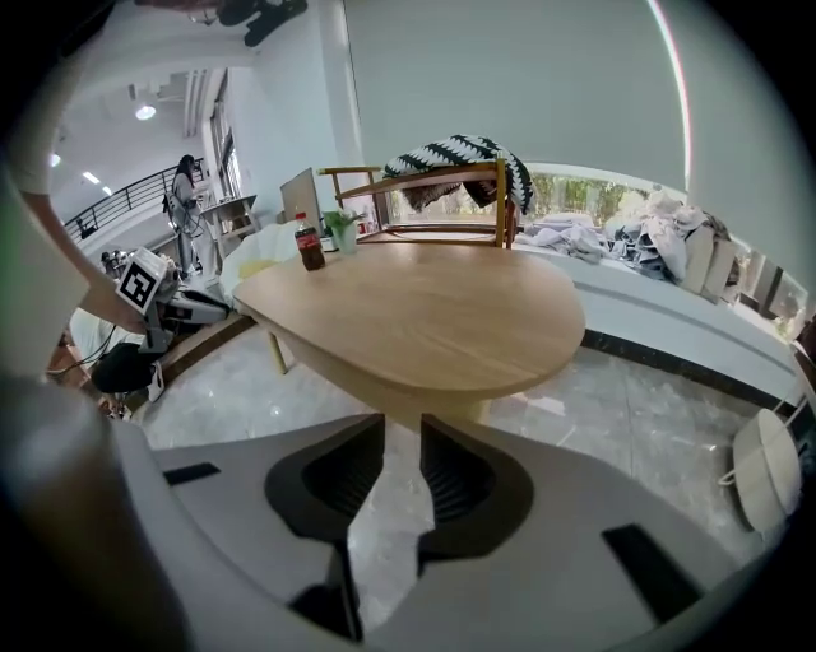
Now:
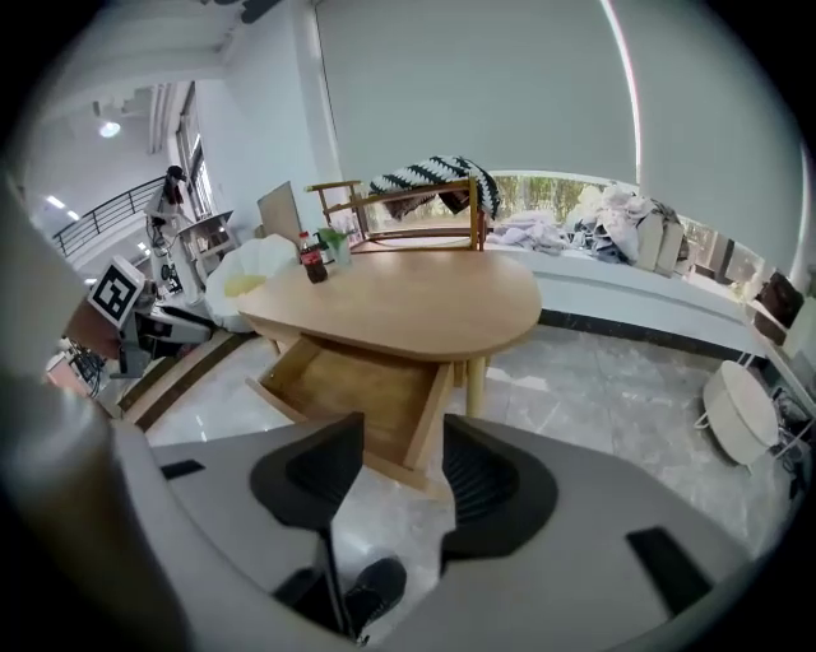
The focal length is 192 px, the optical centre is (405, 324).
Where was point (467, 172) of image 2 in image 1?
[494, 153]
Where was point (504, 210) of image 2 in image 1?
[537, 212]
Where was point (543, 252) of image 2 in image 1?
[580, 259]
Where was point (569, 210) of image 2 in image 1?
[606, 219]
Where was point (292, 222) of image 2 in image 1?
[312, 209]
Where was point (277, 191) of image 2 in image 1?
[299, 177]
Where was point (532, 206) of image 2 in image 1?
[568, 210]
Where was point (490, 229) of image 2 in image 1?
[520, 229]
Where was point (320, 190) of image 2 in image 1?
[334, 174]
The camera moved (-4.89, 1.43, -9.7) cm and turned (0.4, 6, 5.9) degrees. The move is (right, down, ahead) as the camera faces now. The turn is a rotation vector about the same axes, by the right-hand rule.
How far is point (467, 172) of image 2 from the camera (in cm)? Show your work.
Match in image 1: (494, 153)
Lens distortion: too large to triangulate
Depth ≈ 50.5 cm
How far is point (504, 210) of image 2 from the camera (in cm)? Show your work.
Match in image 1: (537, 212)
Lens distortion: too large to triangulate
Depth ≈ 108.5 cm
